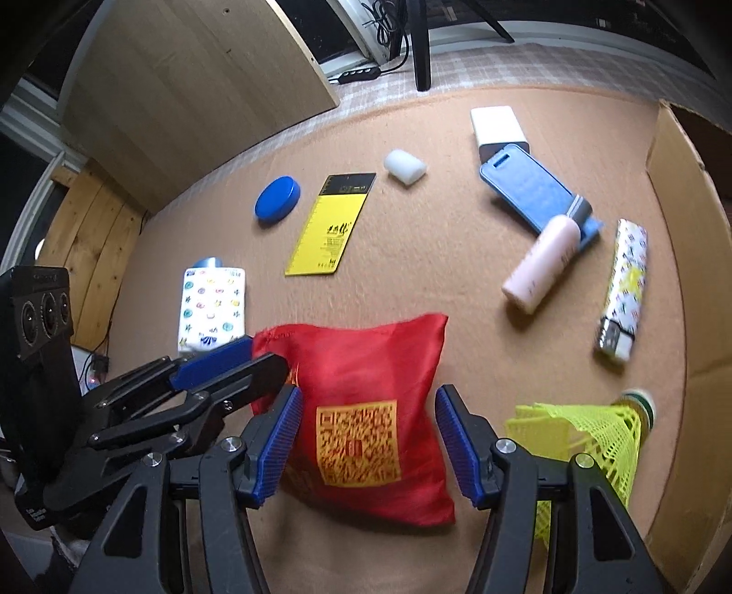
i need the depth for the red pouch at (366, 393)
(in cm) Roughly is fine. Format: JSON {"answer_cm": 11}
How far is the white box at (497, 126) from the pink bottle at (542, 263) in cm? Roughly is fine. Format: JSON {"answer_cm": 11}
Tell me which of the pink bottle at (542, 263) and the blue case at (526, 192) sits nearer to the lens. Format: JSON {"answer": "pink bottle"}
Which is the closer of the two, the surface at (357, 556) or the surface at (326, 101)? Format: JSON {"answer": "surface at (357, 556)"}
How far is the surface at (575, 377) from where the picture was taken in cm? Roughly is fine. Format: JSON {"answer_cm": 11}
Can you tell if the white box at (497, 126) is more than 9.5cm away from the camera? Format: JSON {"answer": true}
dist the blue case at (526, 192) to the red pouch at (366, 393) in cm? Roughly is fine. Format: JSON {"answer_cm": 14}
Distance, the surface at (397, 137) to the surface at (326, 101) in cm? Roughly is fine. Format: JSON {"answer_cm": 15}
